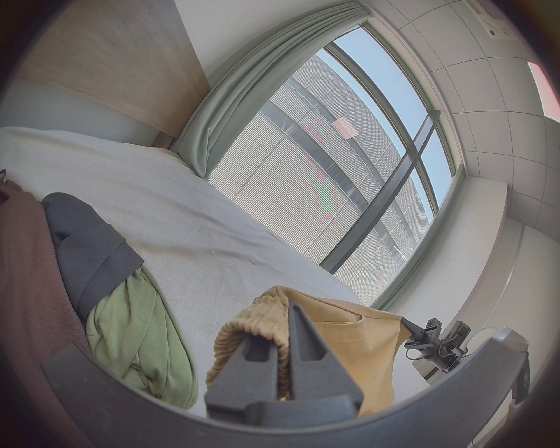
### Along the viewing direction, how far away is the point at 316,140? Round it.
The camera is 107 cm from the point at 316,140.

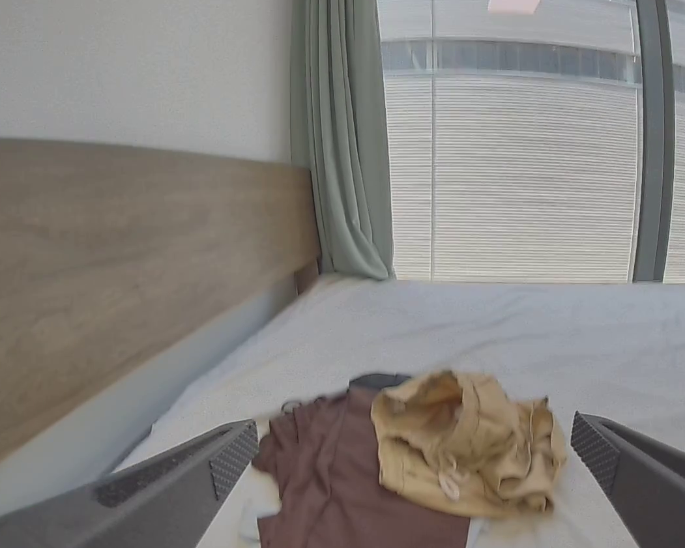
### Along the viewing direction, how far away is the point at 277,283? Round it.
The camera is 122 cm from the point at 277,283.

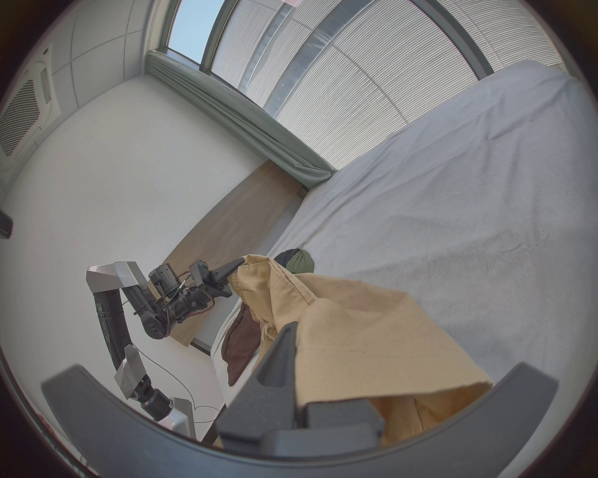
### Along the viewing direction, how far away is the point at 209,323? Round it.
The camera is 81 cm from the point at 209,323.

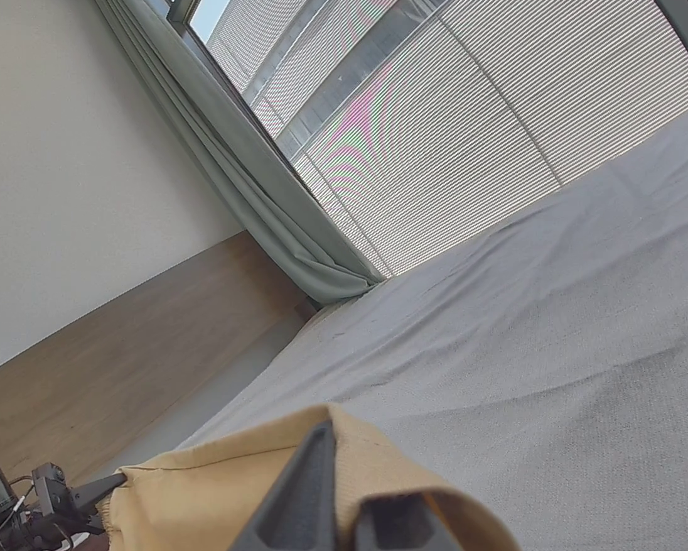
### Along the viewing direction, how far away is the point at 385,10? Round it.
The camera is 85 cm from the point at 385,10.

